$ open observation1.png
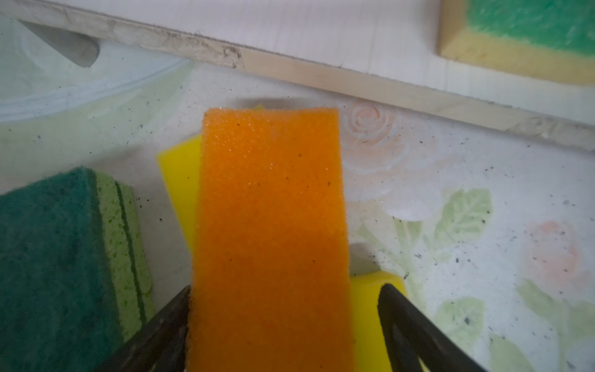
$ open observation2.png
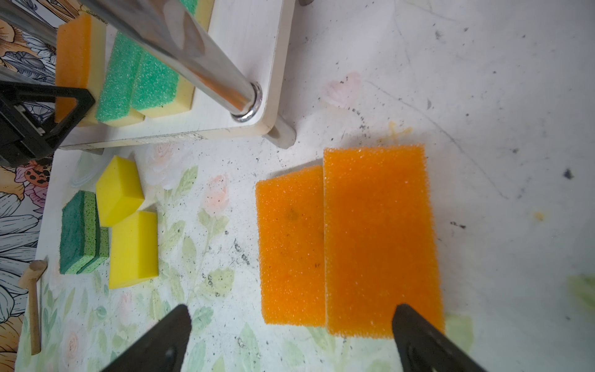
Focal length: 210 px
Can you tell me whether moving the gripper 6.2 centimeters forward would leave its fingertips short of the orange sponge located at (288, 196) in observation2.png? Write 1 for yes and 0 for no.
1
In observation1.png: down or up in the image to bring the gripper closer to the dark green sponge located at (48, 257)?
up
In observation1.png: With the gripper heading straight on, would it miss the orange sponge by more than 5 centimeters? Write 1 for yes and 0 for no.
0
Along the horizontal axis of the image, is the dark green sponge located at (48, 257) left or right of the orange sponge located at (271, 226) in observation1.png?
left
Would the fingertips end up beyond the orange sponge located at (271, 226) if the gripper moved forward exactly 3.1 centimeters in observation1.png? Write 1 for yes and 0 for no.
1
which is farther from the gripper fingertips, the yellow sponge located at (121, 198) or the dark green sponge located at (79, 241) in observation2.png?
the dark green sponge
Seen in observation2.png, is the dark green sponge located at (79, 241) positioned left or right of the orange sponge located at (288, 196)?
left
